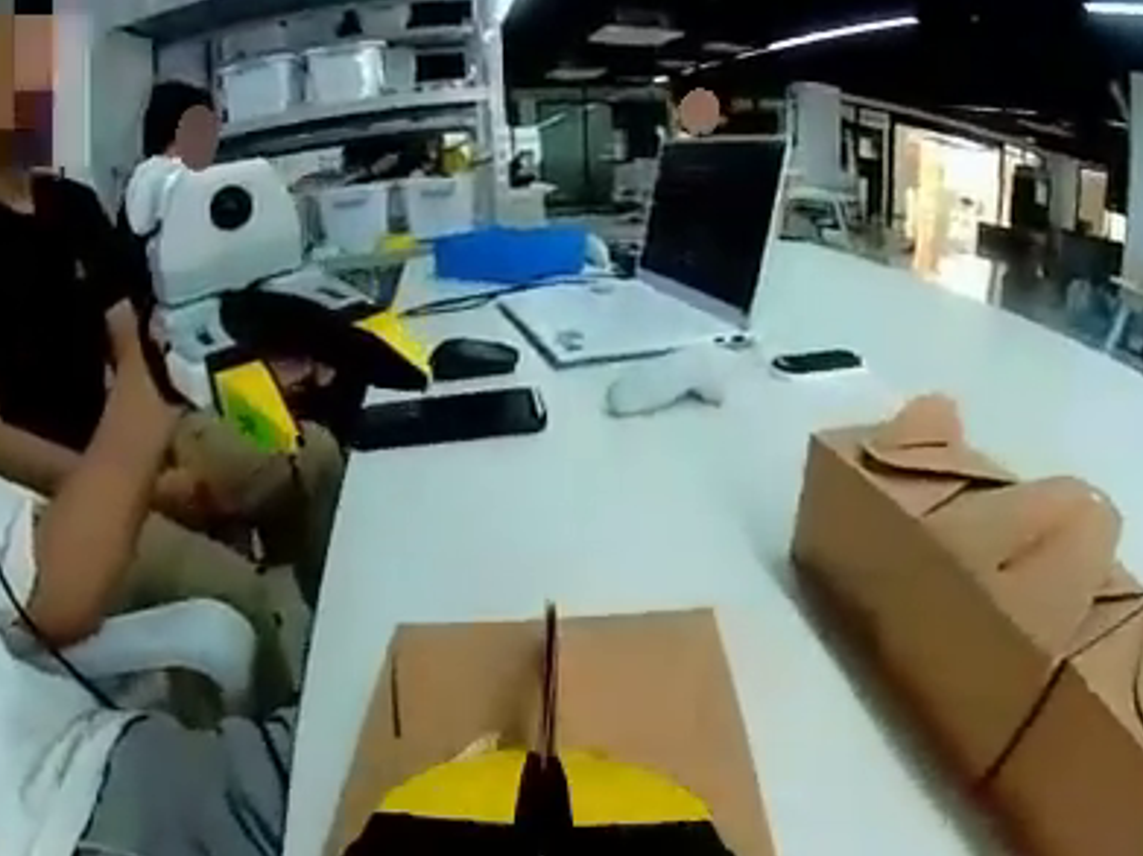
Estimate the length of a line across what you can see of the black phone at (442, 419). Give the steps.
Physical span ≈ 17.2 cm
Edge pixels: (353, 430), (542, 408)
Span in pixels = √((542 − 353)² + (430 − 408)²) = 190 px
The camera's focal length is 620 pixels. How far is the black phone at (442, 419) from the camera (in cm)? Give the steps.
Distance = focal length × physical span / span in pixels = 620 × 17.2 / 190 = 56.1 cm
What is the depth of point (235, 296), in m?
0.276
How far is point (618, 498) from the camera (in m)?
0.427
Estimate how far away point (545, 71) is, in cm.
499.6
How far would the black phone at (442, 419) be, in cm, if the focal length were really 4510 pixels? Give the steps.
Distance = focal length × physical span / span in pixels = 4510 × 17.2 / 190 = 408.3 cm
